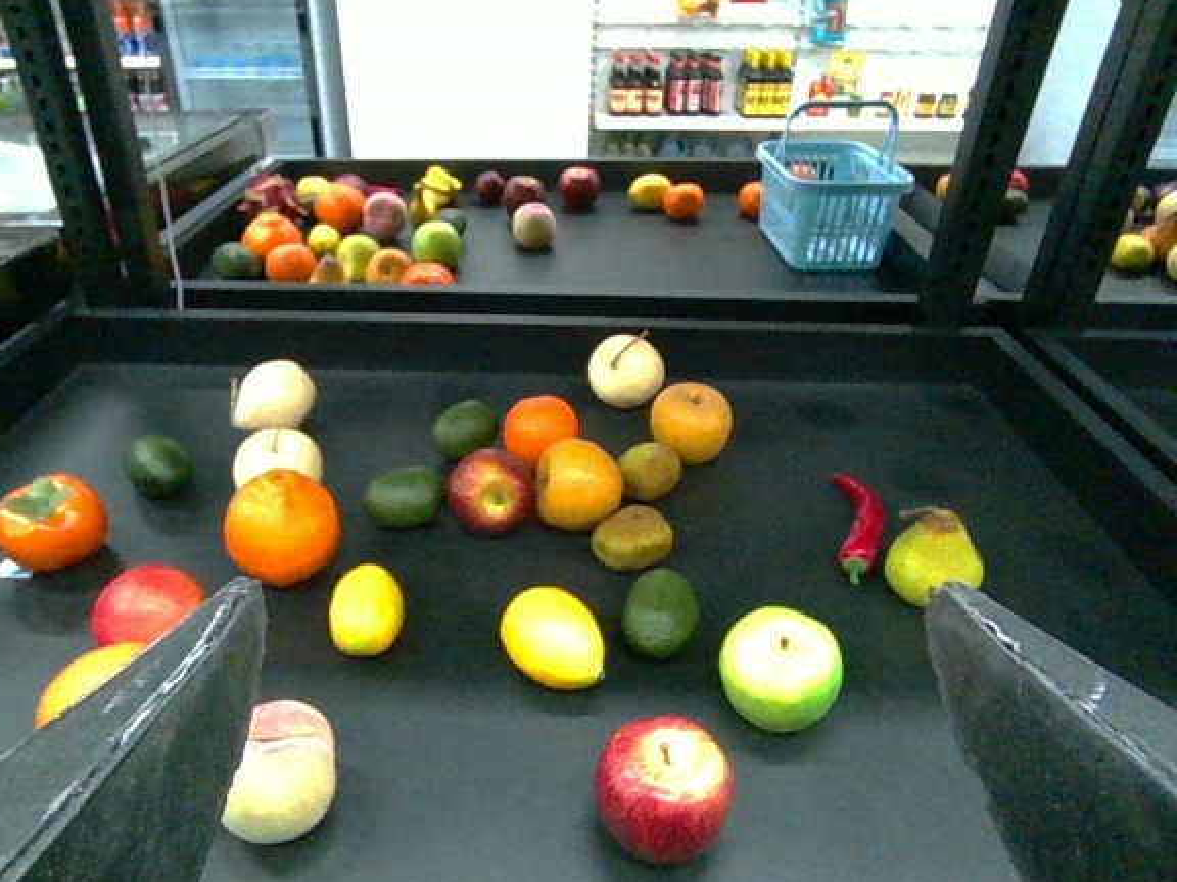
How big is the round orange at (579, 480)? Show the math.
Physical size ≈ 8.4 cm
Endpoints: (579, 439), (579, 529)
Size in pixels = 529 - 439 = 90 px
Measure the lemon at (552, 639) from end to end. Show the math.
Physical size ≈ 7.6 cm
Endpoints: (552, 586), (552, 687)
Size in pixels = 687 - 586 = 101 px
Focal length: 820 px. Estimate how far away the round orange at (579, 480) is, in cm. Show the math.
Depth = focal length × physical size / size in pixels = 820 × 8.4 / 90 = 76.5 cm
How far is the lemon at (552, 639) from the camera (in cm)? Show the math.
Depth = focal length × physical size / size in pixels = 820 × 7.6 / 101 = 61.7 cm
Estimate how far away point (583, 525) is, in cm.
74.8
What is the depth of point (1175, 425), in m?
0.91
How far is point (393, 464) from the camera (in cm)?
86.1
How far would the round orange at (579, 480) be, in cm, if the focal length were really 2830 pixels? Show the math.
Depth = focal length × physical size / size in pixels = 2830 × 8.4 / 90 = 264.1 cm
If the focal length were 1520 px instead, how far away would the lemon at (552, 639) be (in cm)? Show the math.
Depth = focal length × physical size / size in pixels = 1520 × 7.6 / 101 = 114.4 cm
